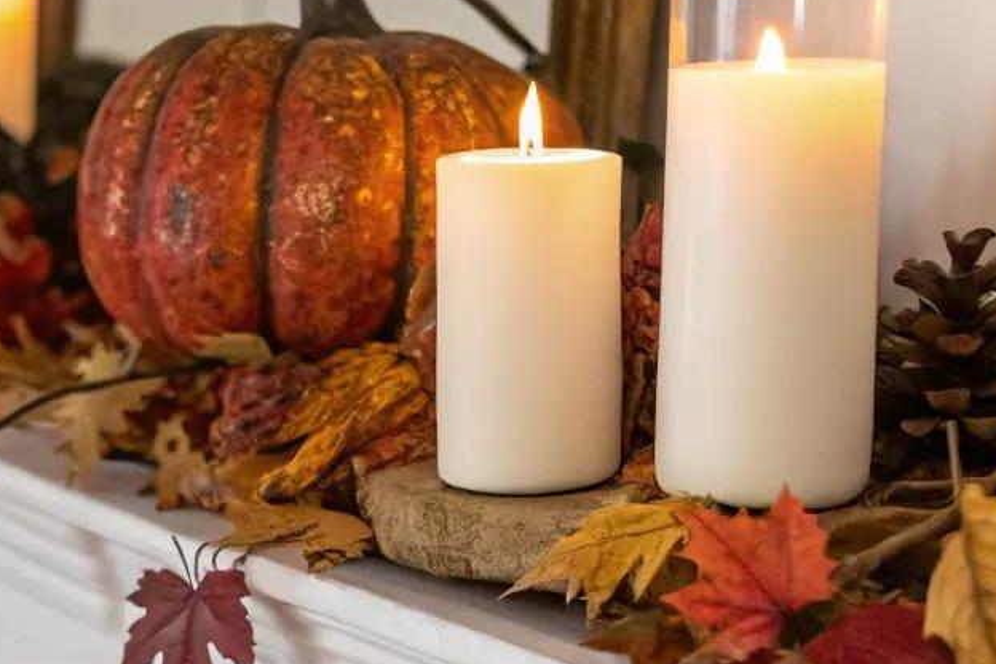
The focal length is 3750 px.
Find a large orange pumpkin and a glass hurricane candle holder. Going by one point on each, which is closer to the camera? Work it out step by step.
Large orange pumpkin: at (286, 176), depth ≈ 165.6 cm
Glass hurricane candle holder: at (773, 237), depth ≈ 144.3 cm
Depths: 144.3 < 165.6
Answer: glass hurricane candle holder
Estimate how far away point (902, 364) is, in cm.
152.0
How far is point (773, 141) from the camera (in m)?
1.436
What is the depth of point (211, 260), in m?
1.675
